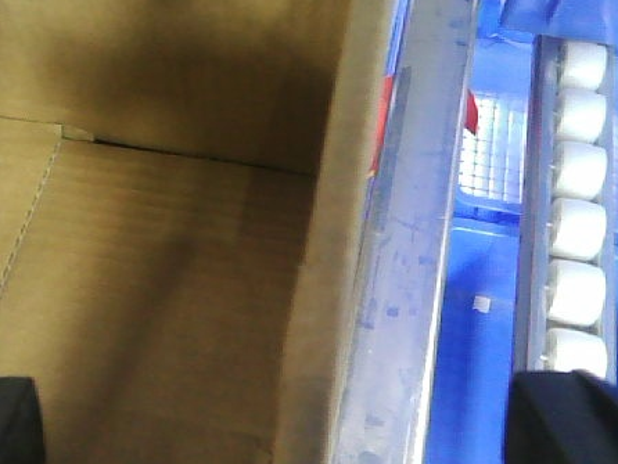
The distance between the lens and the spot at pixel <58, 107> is 31.9 centimetres.
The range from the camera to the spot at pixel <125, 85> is 29.3 centimetres.
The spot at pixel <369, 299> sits 30.7 centimetres from the camera.
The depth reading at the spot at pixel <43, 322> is 29.5 centimetres.
